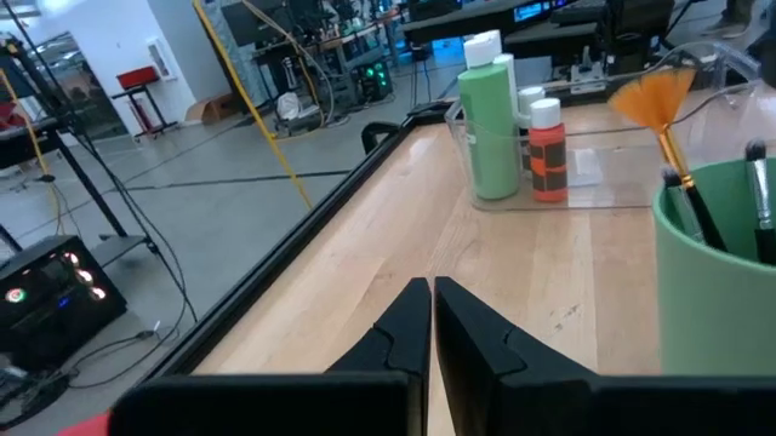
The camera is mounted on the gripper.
How does the arm need to move the fingertips, in the gripper frame, to reach the bottle at (548, 131) (cm)? Round it.
right: 14 centimeters, then up: 1 centimeter, then forward: 29 centimeters
do i go right to grab the black handle at (709, 235)?
yes
if the hand moves 2.6 centimeters straight ahead, does it still fall short of the black handle at (709, 235)
yes
Does the brush at (648, 101) appear on the left or right relative to the tool tip?
right
